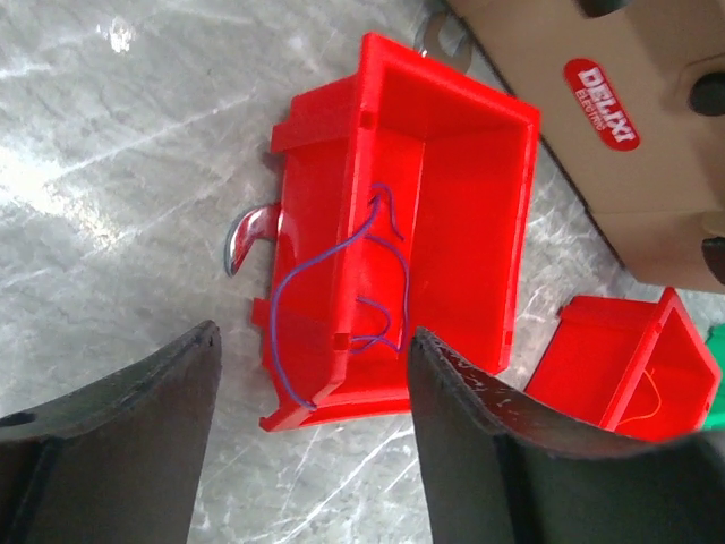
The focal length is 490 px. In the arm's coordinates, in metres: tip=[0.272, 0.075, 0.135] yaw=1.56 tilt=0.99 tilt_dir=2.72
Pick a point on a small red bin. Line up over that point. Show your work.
Small red bin: pixel (623, 340)
Where the gripper would land: (198, 305)
Offset right in the image ≈ 0.293 m
Offset up in the image ≈ -0.031 m
Image right, in the arm's axes = (cos(yaw), sin(yaw)) = (cos(1.56), sin(1.56)) = (0.011, 1.000)
Image up, in the arm's axes = (-sin(yaw), cos(yaw)) = (-1.000, 0.011)
Move = offset right × image right + offset up × image up = 0.293 × (0.011, 1.000) + (-0.031) × (-1.000, 0.011) = (0.034, 0.293) m
New position = tip + move = (0.272, 0.075) + (0.034, 0.293) = (0.306, 0.368) m
Distance to move = √(0.034² + 0.293²) = 0.295 m
Lined up before moving (within 0.02 m)? 0.295 ≥ 0.02, so no
